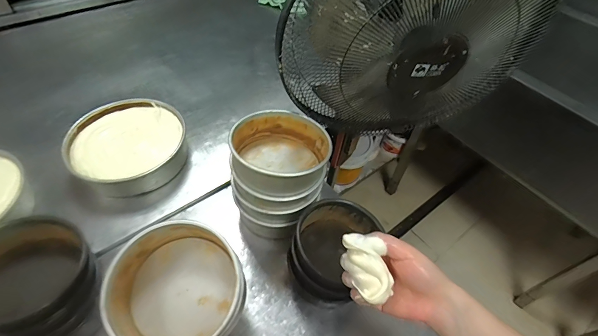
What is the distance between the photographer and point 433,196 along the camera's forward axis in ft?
6.093

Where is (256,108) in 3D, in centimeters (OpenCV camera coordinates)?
(-12.5, -17.4, 97.8)

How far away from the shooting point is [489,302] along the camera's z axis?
1.652 m

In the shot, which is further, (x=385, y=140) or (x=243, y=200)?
(x=385, y=140)

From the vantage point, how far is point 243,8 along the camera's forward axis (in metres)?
1.363

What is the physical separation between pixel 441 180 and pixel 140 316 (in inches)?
69.74

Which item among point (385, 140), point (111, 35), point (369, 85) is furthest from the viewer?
point (385, 140)

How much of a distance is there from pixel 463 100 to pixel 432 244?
1.201 meters

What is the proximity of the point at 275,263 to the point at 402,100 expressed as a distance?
42.1 cm

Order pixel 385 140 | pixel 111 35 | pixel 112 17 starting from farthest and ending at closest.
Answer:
pixel 385 140
pixel 112 17
pixel 111 35

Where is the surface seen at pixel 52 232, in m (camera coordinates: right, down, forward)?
(-0.409, 0.107, 0.554)

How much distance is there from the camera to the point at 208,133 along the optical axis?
2.967 feet

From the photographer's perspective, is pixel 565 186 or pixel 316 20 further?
pixel 565 186

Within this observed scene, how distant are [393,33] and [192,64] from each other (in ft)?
2.286

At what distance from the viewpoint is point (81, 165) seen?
728mm

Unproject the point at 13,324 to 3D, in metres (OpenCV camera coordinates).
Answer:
(-0.392, 0.215, 0.460)

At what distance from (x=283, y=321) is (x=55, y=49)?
49.76 inches

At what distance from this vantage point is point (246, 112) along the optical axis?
96.5 cm

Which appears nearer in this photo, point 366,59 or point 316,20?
point 316,20

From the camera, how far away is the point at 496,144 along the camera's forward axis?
1.274 m

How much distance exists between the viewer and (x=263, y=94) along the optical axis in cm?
101.2

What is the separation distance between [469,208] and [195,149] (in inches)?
69.63

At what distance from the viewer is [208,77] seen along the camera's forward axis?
3.412ft
